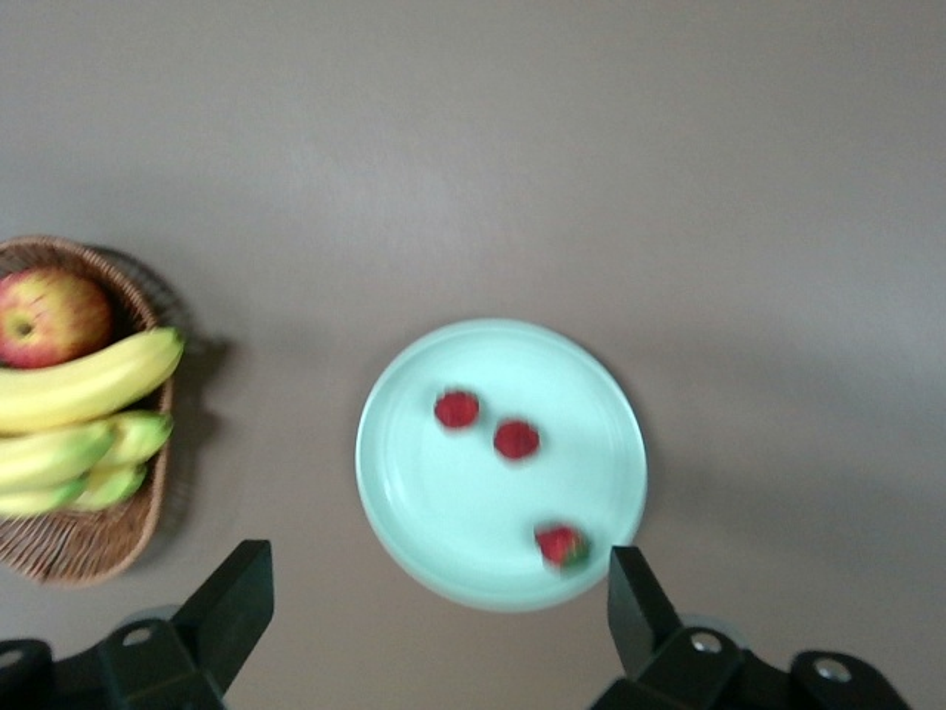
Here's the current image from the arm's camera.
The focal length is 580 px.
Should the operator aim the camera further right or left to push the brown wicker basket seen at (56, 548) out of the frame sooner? right
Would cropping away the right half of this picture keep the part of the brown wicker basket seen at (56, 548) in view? yes
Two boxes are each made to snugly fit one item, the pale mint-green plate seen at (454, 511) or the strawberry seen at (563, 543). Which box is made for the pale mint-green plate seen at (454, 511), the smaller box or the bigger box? the bigger box
